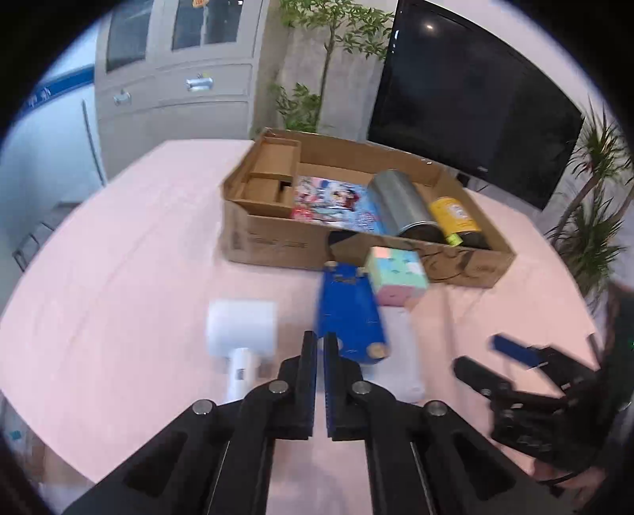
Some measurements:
- Depth check: which is nearer the camera, the spot at column 153, row 294 or the spot at column 478, row 134?
= spot at column 153, row 294
- Ranking the spot at column 468, row 138 and the spot at column 295, row 223 by distance from the camera, which comes out farther?
= spot at column 468, row 138
- the camera and the spot at column 382, row 203 more than 20 inches apart?
= no
- Need to know the nearer one: the spot at column 382, row 138 or the spot at column 316, row 451.
= spot at column 316, row 451
